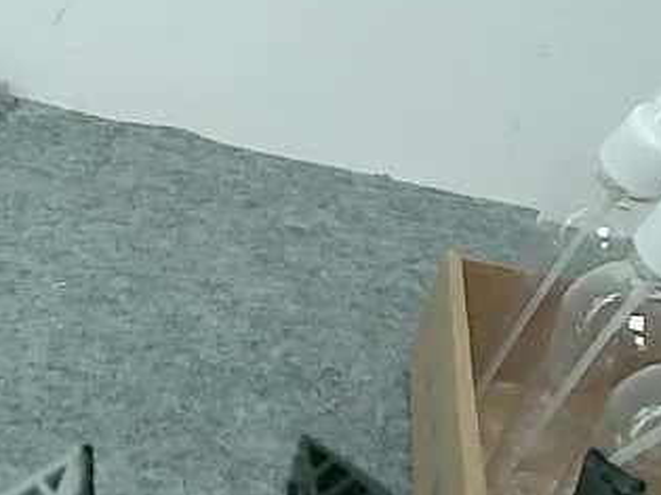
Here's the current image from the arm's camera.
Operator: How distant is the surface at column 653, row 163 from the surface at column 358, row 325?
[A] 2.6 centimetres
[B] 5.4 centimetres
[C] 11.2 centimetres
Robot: C
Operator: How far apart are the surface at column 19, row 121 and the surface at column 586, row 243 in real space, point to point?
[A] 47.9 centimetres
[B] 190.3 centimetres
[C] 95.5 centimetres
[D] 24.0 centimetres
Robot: D
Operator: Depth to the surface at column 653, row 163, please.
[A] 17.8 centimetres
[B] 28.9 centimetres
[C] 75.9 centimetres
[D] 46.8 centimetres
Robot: B
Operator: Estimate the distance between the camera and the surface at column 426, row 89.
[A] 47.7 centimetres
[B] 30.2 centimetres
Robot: A
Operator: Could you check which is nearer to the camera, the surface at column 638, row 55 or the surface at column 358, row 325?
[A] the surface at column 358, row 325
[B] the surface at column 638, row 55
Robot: A
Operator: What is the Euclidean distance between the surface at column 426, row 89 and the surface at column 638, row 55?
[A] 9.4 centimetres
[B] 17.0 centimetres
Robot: A
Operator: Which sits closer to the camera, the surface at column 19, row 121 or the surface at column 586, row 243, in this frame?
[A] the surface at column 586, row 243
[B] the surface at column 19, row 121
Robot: A
